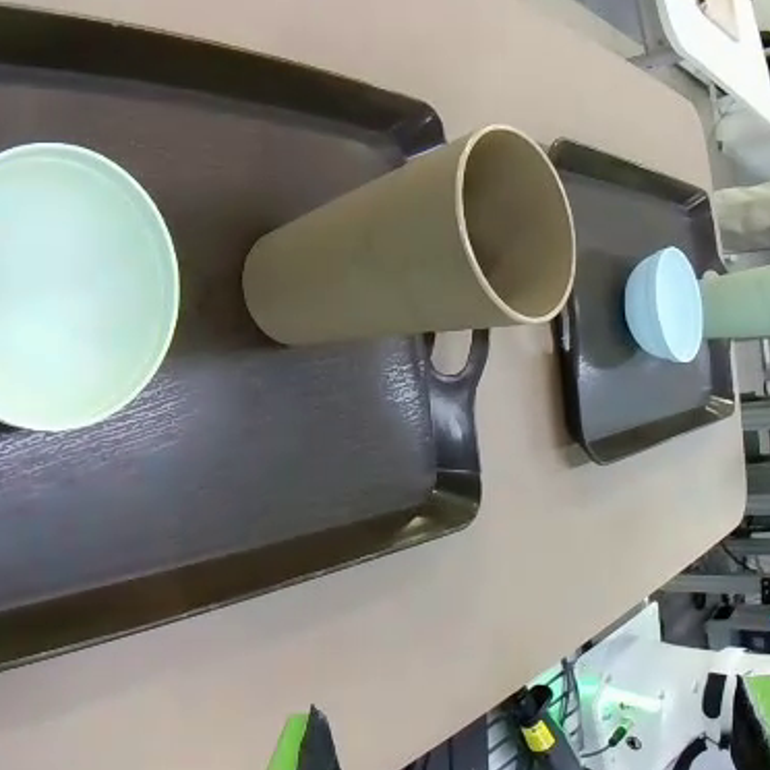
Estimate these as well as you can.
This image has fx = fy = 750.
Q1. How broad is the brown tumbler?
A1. about 0.073m

